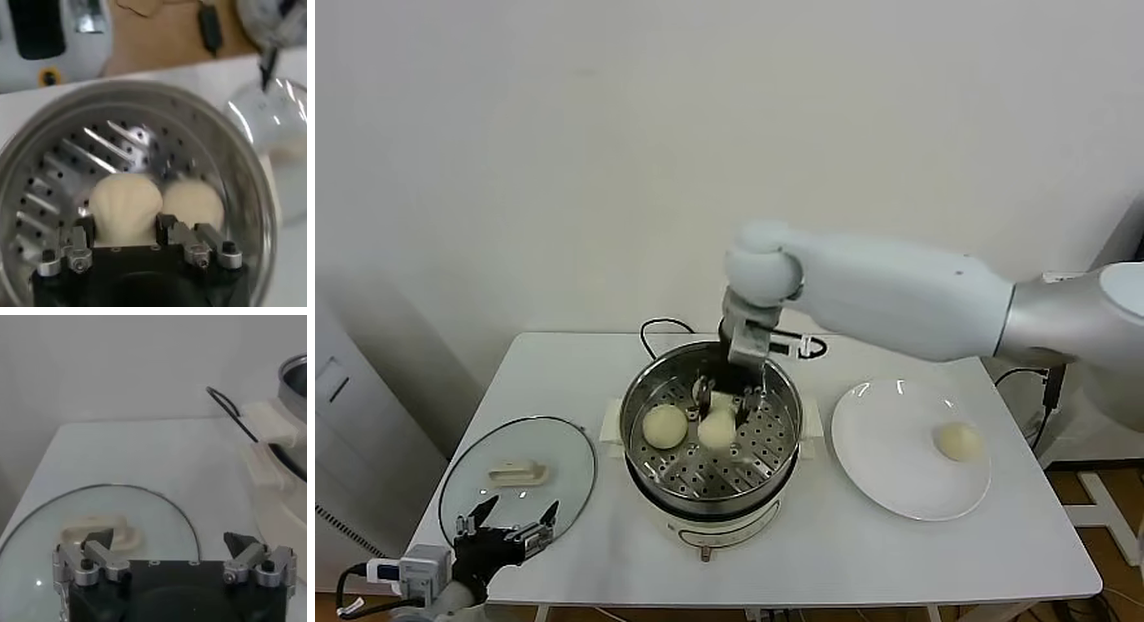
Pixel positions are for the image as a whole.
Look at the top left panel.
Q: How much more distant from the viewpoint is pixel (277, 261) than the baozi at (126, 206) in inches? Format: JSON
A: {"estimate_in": 14.0}
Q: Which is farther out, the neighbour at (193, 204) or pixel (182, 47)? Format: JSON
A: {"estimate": "pixel (182, 47)"}
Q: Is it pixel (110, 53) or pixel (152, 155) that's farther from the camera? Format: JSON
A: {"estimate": "pixel (110, 53)"}
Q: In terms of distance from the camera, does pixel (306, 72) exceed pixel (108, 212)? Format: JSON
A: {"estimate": true}
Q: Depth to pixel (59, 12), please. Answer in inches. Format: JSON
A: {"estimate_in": 36.2}
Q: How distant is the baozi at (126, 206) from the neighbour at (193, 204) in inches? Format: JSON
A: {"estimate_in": 4.4}
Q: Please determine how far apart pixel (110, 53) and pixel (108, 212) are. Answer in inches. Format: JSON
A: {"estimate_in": 37.8}
